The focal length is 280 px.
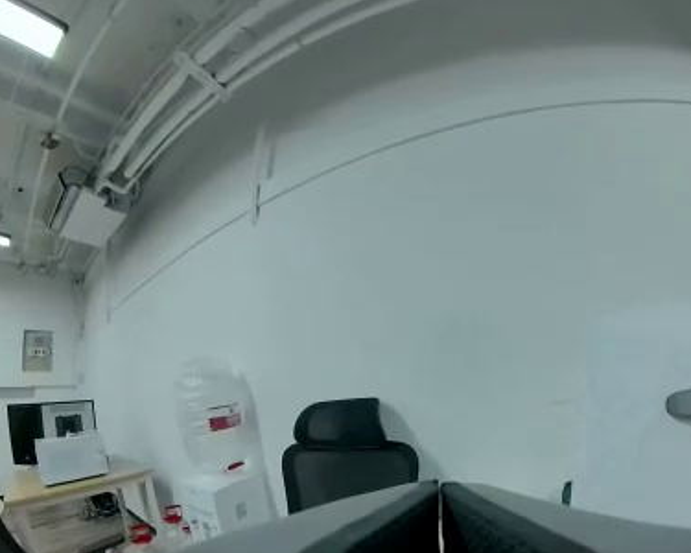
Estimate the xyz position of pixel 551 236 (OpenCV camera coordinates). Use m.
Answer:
(0.639, -0.160, 0.741)

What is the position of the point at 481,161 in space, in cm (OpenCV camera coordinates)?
(47.4, -45.2, 94.9)

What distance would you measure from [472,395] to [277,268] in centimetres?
102.8

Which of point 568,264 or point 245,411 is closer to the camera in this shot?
point 568,264

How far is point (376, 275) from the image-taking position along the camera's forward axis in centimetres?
105.8

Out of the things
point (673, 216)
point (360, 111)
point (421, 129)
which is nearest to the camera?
point (673, 216)

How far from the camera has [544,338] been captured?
2.204ft

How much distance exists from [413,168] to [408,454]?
3.456ft

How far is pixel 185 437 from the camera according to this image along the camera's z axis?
3.620 feet

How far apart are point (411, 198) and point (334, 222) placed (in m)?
0.351

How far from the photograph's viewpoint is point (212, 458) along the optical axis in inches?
42.89

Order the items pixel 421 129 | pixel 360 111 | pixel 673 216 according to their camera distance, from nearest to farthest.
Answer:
pixel 673 216 → pixel 421 129 → pixel 360 111

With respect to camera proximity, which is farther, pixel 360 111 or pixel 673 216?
pixel 360 111

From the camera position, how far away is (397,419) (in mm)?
867

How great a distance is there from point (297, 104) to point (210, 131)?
103.2 centimetres

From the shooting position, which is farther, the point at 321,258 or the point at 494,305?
the point at 321,258

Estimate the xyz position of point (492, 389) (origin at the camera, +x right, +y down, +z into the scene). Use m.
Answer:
(0.440, 0.342, 0.717)

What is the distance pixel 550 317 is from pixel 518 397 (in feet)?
0.884

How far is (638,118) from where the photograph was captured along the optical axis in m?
0.650

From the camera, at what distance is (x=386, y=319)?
0.988 meters

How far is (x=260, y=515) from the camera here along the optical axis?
3.409 ft

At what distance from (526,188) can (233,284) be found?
144.1cm

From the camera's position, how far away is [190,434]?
1098mm
